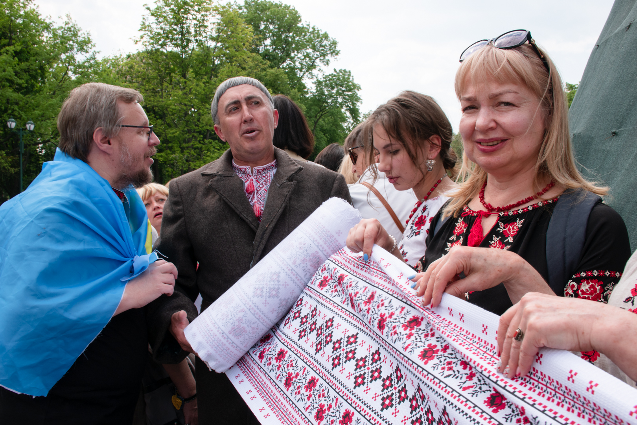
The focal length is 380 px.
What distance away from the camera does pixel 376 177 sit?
3031 mm

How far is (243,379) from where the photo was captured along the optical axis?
68.3 inches

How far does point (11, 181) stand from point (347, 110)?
79.9ft

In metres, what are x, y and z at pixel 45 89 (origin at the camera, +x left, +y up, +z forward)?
(14.37, 6.50, 20.17)

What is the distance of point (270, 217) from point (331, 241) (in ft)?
2.57

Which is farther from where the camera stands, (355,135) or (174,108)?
(174,108)

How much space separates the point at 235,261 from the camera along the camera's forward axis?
2.40 metres

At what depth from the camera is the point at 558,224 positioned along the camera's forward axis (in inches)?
50.5

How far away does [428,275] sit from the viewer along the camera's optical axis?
1179 mm

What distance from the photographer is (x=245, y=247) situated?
2.43 meters

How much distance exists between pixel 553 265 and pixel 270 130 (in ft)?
6.99

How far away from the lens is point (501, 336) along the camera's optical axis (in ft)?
2.96

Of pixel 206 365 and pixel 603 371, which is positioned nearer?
pixel 603 371

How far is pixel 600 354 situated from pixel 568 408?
0.58 metres

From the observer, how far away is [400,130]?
2.46 meters

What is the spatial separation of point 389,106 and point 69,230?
196 centimetres

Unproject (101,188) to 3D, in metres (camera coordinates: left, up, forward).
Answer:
(1.19, 0.13, 2.10)

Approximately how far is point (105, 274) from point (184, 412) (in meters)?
1.53

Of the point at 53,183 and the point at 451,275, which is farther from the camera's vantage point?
the point at 53,183

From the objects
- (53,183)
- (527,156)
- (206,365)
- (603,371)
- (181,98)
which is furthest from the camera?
(181,98)

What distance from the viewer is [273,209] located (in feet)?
8.09

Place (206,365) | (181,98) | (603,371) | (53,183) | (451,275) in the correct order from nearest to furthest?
(603,371), (451,275), (53,183), (206,365), (181,98)

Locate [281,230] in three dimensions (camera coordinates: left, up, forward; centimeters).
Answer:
(24, -11, 246)
